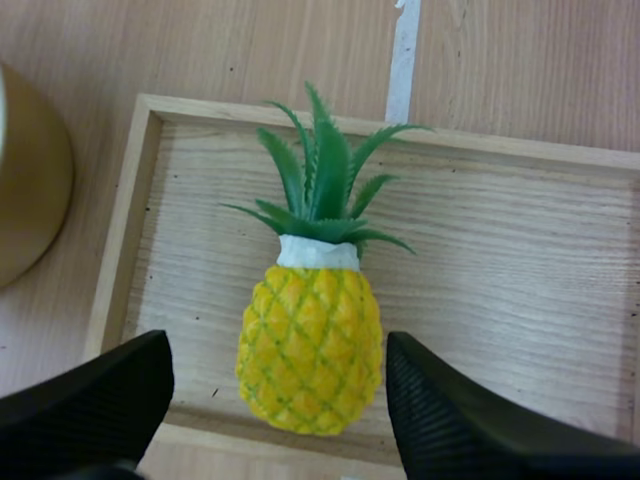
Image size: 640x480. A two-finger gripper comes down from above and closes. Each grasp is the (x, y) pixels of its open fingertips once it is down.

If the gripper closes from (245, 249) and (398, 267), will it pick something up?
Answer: Yes

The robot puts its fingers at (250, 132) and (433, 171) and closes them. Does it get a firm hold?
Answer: No

